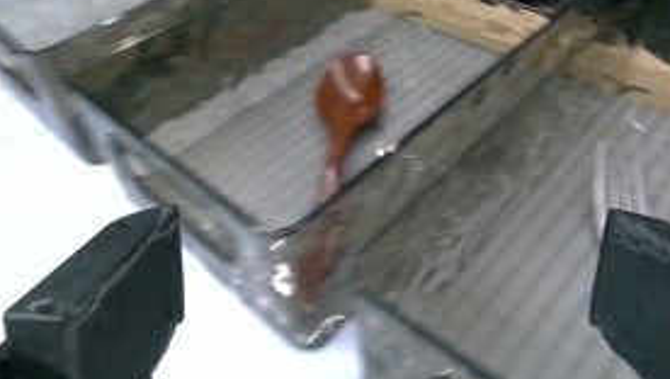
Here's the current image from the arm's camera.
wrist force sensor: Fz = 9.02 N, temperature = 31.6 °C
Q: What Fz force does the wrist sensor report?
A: The wrist sensor reports an Fz force of 9.02 N.
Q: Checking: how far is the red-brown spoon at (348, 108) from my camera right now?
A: 303 mm
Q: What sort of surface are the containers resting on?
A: They are resting on a plain white surface.
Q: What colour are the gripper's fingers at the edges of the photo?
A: Black or very dark grey
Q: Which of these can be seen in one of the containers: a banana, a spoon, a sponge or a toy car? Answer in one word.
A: Spoon
